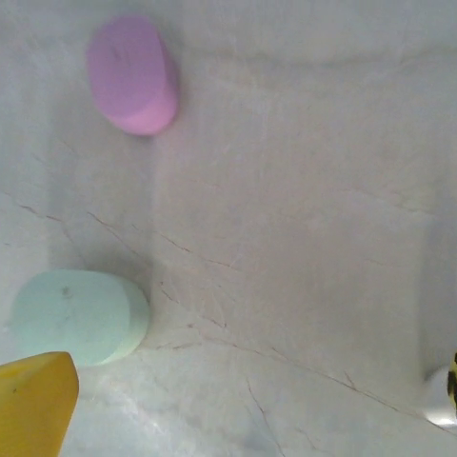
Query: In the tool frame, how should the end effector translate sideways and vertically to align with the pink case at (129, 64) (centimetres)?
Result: left 6.2, up 6.5
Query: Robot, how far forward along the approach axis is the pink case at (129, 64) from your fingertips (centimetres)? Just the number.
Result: 12.7
